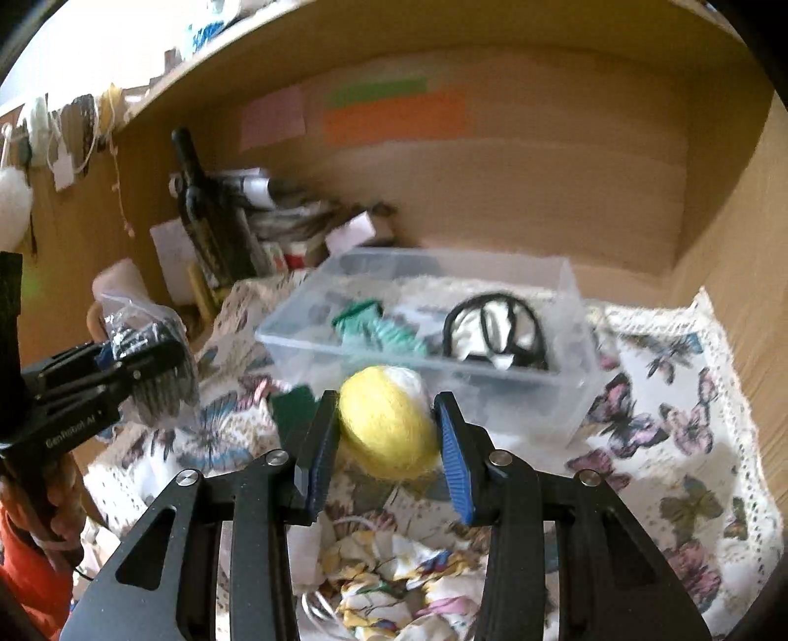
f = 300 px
Query: Is the dark wine bottle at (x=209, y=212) to the left or right of the yellow ball in the image?
Result: left
Query: To be at the yellow ball, must the dark wine bottle go farther from the camera or closer to it?
Result: closer
Query: Quick check: is the yellow ball narrow enough for fingers that open to 2 cm?
Result: No
